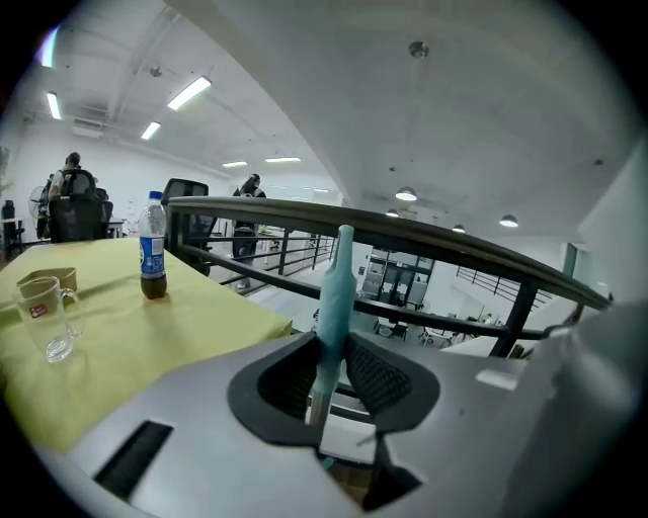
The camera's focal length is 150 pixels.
Is the surface at x=444, y=233 farther from the camera than the surface at x=371, y=318, or is it the other way around? Reply in plain English.
Answer: The surface at x=371, y=318 is farther.
The surface at x=371, y=318 to the surface at x=444, y=233, how far in feet? Reply in plain English.
Answer: Approximately 19.8 feet.
In this picture, how far from the camera is the surface at x=392, y=336 in feet? Reply in plain English.
Answer: It's 15.5 feet away.
The surface at x=257, y=339 is how far from the camera in feet? Reply in plain English.
Answer: About 0.8 feet from the camera.
